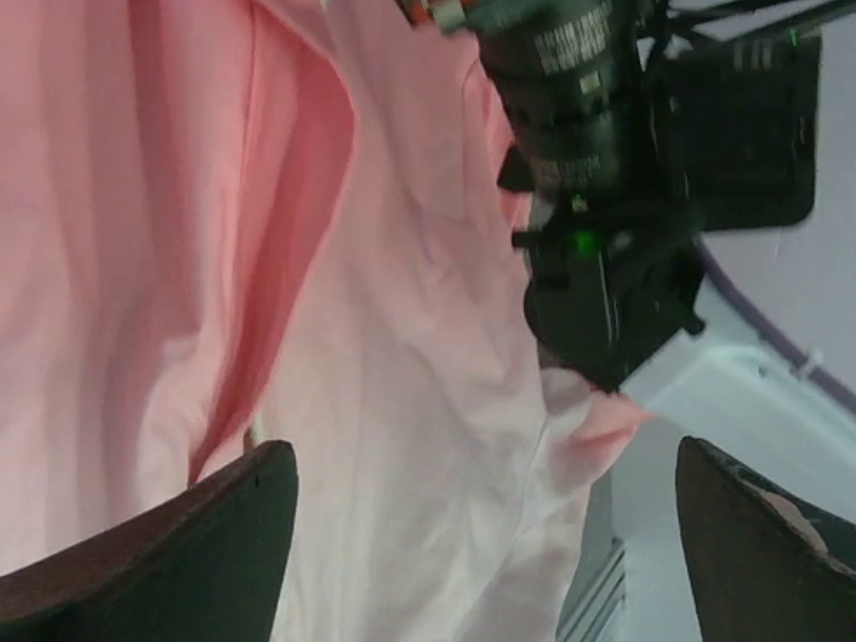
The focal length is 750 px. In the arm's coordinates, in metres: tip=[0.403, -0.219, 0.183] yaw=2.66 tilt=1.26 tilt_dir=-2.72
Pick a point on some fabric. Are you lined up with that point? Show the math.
Fabric: at (129, 218)
Spot straight below the gripper: (7, 415)
Error right in the picture ≈ 0.032 m
Error up in the picture ≈ 0.061 m
Picture right, in the arm's axes = (cos(yaw), sin(yaw)) = (cos(2.66), sin(2.66)) = (-0.886, 0.463)
Picture up, in the arm's axes = (-sin(yaw), cos(yaw)) = (-0.463, -0.886)
Move = error right × picture right + error up × picture up = 0.032 × (-0.886, 0.463) + 0.061 × (-0.463, -0.886) = (-0.057, -0.039) m
New position = tip + move = (0.403, -0.219) + (-0.057, -0.039) = (0.346, -0.258) m
Distance to move = √((-0.057)² + (-0.039)²) = 0.069 m
Lined up (within 0.02 m)? 0.069 ≥ 0.02, so no
